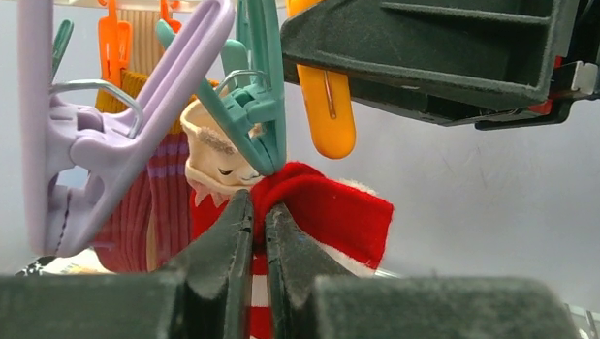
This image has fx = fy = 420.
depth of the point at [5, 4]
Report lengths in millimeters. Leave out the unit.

494

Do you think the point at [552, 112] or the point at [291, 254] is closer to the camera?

point at [291, 254]

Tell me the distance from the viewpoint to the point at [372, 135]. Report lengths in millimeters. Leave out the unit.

637

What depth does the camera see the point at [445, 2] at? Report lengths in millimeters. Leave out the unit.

135

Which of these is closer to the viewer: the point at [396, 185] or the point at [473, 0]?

point at [473, 0]

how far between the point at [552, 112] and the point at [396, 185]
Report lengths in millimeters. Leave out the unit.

520

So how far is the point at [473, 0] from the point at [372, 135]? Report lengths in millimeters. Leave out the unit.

504

